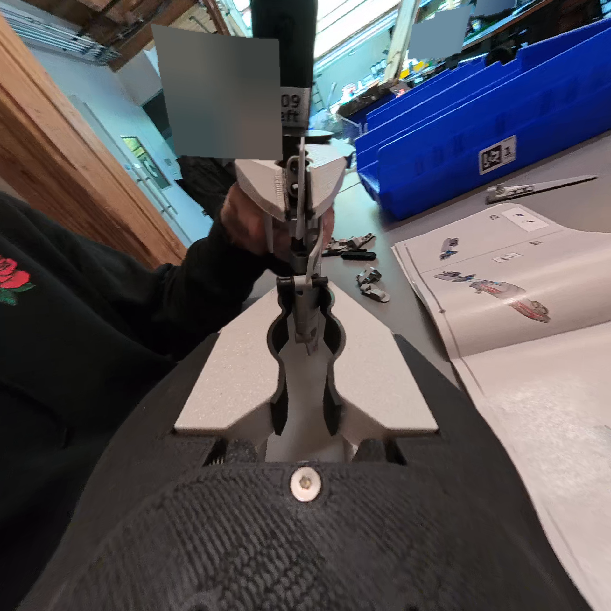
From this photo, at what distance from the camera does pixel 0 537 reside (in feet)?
0.535

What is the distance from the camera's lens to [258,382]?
0.075m

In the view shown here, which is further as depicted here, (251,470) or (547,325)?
(547,325)

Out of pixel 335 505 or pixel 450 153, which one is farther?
pixel 450 153

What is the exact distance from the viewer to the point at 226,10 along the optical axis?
3905 millimetres

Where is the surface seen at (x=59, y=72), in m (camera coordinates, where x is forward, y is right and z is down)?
(2.971, -2.856, -2.701)

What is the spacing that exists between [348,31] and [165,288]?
6.203 m

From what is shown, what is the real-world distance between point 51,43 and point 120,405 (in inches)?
191.62

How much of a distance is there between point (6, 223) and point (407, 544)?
405 mm

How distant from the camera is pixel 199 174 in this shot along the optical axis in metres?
1.060

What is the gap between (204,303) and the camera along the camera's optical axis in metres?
0.332

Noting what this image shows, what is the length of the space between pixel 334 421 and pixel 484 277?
0.595 feet

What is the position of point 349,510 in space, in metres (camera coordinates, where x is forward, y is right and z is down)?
(0.046, 0.008, 0.037)

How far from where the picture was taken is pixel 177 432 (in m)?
0.063

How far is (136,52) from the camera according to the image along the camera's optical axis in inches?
148.23

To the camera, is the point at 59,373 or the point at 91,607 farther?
the point at 59,373

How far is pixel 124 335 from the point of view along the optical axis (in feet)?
0.989
